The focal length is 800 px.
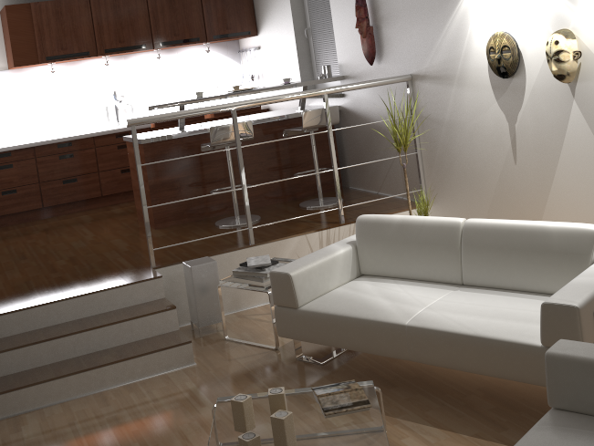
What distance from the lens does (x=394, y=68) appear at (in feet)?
21.4

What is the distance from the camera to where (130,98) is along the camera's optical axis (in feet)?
29.4

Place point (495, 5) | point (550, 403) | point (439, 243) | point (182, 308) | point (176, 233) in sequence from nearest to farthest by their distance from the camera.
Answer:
point (550, 403)
point (439, 243)
point (495, 5)
point (182, 308)
point (176, 233)

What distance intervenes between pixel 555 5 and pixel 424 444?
2.67 meters

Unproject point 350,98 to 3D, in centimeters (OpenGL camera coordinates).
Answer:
(50, 113, -728)

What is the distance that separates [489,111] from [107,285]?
2.85 m

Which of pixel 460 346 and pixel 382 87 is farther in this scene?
pixel 382 87

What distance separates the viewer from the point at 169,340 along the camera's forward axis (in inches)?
199

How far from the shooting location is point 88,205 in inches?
328

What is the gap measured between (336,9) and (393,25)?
0.95m

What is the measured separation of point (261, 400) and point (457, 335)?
0.98 m

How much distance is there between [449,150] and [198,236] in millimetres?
2062

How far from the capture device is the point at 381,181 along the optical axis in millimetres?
7116

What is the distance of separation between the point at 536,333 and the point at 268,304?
2535 mm

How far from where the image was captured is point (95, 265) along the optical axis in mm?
5900

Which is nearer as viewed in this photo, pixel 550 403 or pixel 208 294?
pixel 550 403

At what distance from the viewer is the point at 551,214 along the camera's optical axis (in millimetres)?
5297

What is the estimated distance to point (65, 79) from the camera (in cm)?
861

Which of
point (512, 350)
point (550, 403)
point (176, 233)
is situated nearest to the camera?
point (550, 403)

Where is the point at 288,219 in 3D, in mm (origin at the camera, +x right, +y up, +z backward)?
(-63, 32, -6055)

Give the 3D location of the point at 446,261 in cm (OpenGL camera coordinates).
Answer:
(84, -20, -466)

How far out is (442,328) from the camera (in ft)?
13.3
